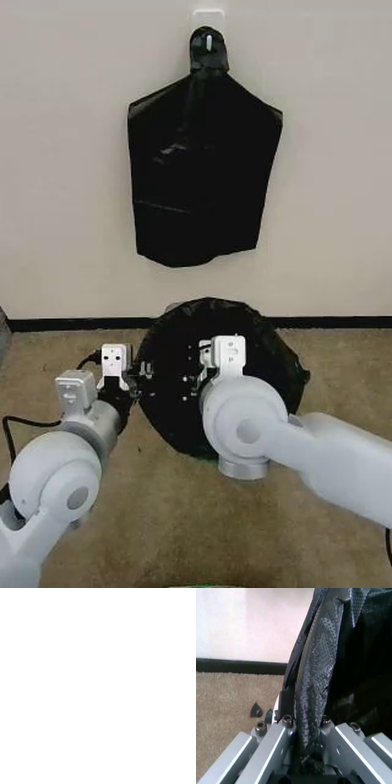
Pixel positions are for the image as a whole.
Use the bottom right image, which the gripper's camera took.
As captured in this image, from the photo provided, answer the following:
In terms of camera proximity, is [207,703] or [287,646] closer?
[207,703]

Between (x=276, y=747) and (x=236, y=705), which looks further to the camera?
(x=236, y=705)

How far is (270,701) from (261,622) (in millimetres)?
220

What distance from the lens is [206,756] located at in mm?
364

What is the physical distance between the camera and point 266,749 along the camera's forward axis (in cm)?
6.9

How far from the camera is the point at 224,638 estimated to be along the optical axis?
1.384ft

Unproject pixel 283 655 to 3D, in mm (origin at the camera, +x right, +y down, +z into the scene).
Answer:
(-41, -93, 536)

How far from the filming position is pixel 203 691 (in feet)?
1.45

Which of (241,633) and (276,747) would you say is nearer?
(276,747)

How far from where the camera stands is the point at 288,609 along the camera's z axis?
0.42 m

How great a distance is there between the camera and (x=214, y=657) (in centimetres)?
45.4

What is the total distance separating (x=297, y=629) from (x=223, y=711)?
1.100ft

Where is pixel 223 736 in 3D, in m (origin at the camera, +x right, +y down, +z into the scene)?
(-0.223, 0.120, 0.404)

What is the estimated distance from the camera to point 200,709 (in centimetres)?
41.2

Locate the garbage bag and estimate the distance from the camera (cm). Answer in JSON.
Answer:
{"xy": [320, 662], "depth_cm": 9.1}

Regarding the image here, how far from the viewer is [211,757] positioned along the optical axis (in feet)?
1.21

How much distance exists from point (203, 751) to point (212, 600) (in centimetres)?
32.1
